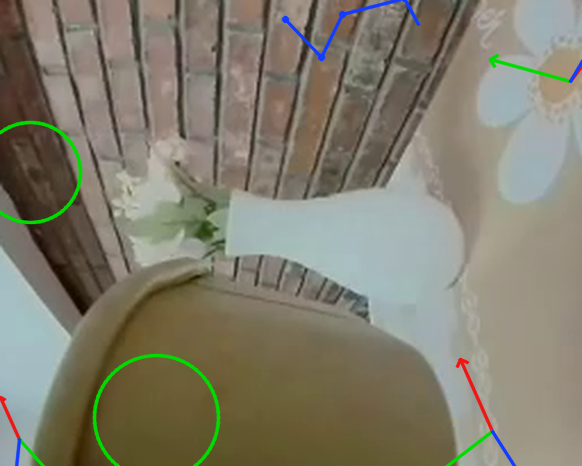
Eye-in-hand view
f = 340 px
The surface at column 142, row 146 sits 61 centimetres from the camera.
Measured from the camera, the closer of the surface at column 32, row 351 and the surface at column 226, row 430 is the surface at column 226, row 430.
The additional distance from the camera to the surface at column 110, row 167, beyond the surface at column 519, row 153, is 39 centimetres.
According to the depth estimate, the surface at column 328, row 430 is 6 centimetres from the camera.
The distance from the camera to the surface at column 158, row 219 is 25 centimetres.
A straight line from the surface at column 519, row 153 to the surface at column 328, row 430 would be 28 centimetres long.
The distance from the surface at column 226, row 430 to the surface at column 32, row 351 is 138 centimetres.
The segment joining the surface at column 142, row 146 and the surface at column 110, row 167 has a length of 9 centimetres.
